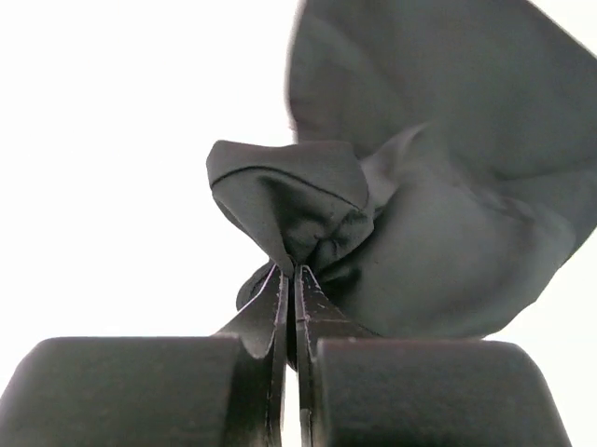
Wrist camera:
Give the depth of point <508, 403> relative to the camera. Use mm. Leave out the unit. 30
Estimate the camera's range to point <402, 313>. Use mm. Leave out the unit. 226
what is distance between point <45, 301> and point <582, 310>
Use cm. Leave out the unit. 48.2
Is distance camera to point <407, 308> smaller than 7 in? no
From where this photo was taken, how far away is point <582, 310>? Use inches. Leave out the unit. 10.4
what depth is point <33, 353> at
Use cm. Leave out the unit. 3.2
